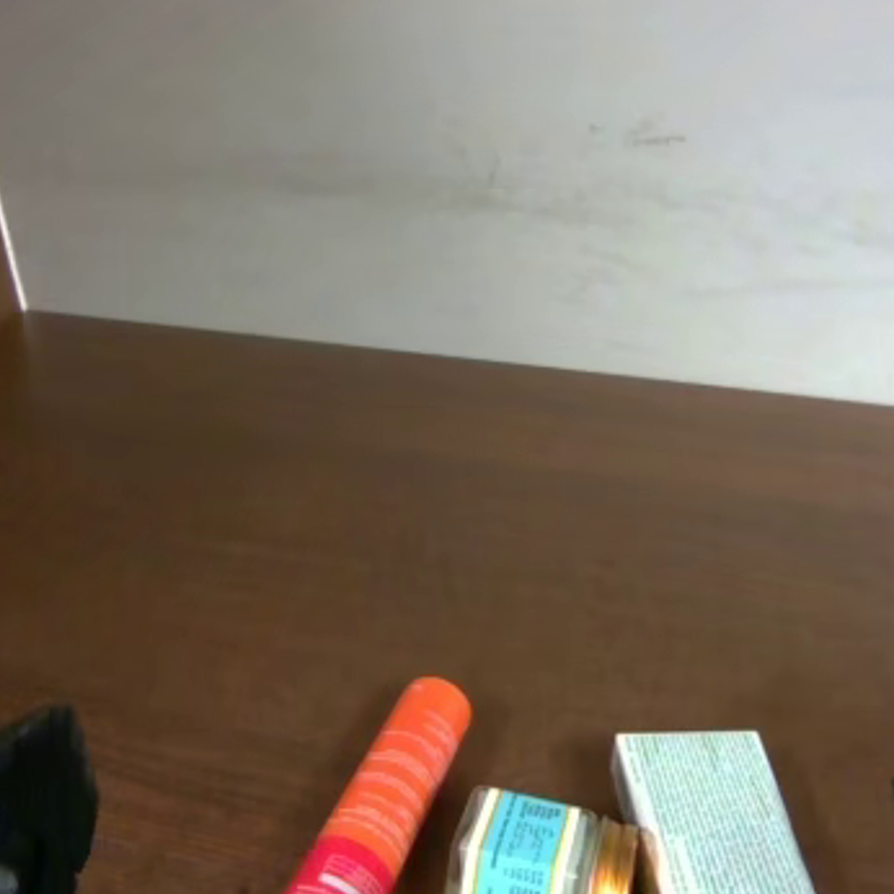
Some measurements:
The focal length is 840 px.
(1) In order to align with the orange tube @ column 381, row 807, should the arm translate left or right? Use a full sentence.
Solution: To reach the orange tube @ column 381, row 807, the hand has to go left.
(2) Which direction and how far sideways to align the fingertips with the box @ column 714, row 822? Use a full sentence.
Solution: Taken left-right from the claw, the box @ column 714, row 822 is located 6.5cm to the right.
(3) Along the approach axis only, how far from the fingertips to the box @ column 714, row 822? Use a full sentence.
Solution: Looking down the gripper's axis, the fingertips are behind the box @ column 714, row 822 by 11.2cm.
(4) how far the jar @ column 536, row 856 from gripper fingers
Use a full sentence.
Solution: Distance from the claw tips to the jar @ column 536, row 856 is estimated at 16.5cm.
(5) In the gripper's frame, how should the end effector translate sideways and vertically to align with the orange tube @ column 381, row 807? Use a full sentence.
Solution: The alignment correction needed for the orange tube @ column 381, row 807 in the tool frame is 3.9cm to the left and 14.3cm down.
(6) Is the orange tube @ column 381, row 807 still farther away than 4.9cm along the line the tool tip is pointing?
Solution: yes
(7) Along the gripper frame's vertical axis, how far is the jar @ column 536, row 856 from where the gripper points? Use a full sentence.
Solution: For the arm to point straight at the jar @ column 536, row 856, its up/down shift in the tool frame is 13.7cm down.
